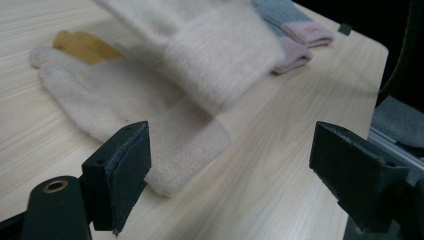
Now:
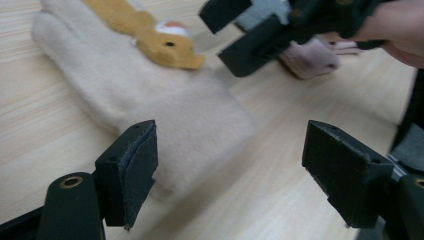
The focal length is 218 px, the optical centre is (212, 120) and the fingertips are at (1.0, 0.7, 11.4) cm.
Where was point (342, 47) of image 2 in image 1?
[312, 40]
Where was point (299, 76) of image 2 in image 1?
[277, 72]
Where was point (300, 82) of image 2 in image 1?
[279, 77]
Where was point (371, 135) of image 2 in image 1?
[352, 114]
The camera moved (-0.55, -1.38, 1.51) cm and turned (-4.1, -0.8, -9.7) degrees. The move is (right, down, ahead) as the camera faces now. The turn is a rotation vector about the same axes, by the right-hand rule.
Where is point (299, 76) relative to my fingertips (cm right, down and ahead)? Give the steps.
In image 1: (277, 72)
Lens distortion: small
Without the rotation = (277, 72) rotated by (4.1, 0.8, 9.7) degrees = (290, 67)
Parallax in x = 290 - 299 = -9 px, too small to triangulate
Depth by eye ~ 23.7 cm
Right of the camera = (x - centre x) * depth / focal length = (299 - 212) * 23.7 / 218 = 9.5 cm
Down from the camera = (y - centre y) * depth / focal length = (76 - 120) * 23.7 / 218 = -4.8 cm
Offset = (right, down, depth) - fingertips = (9.5, -4.8, 23.7) - (1.0, 0.7, 11.4) = (8.5, -5.5, 12.3) cm
Between the fingers? no
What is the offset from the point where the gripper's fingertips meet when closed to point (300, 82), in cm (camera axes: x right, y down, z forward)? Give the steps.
In image 1: (279, 77)
Lens distortion: small
Without the rotation = (279, 77) rotated by (4.1, 0.8, 9.7) degrees = (291, 73)
Parallax in x = 291 - 300 = -9 px, too small to triangulate
Depth by eye ~ 24.4 cm
Right of the camera ~ 10.0 cm
Down from the camera ~ -4.2 cm
Offset = (right, down, depth) - fingertips = (10.0, -4.2, 24.4) - (1.0, 0.7, 11.4) = (9.0, -4.9, 13.0) cm
Between the fingers? no
